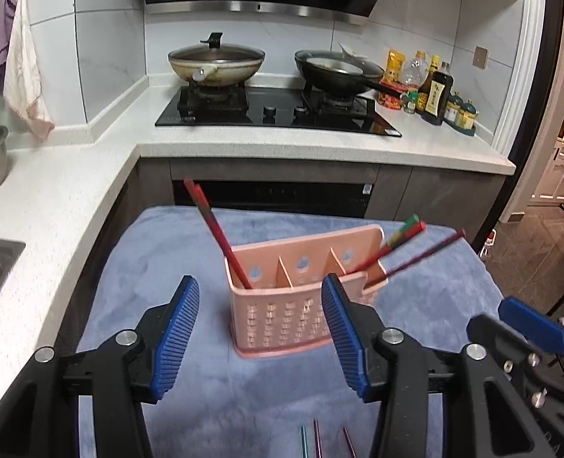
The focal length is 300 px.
Query: Please identify which of the point at (469, 28) and the point at (135, 13) is nearest the camera.
Result: point at (135, 13)
Query: Please verify whether the lens is less than 40 in from the point at (102, 174).
Result: yes
Query: Is the point at (193, 47) farther from the camera than the point at (191, 208), or is it the other way around?
Result: point at (193, 47)
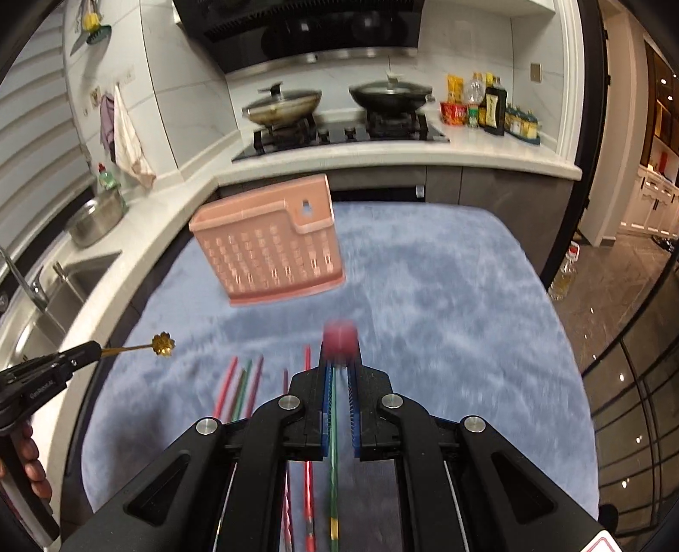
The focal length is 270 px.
Query: Please identify which of the point at (514, 359) and the point at (117, 321) is nearest the camera.
Result: point at (514, 359)
Query: Please verify whether the lens is less than 40 in from the point at (497, 231).
Result: yes
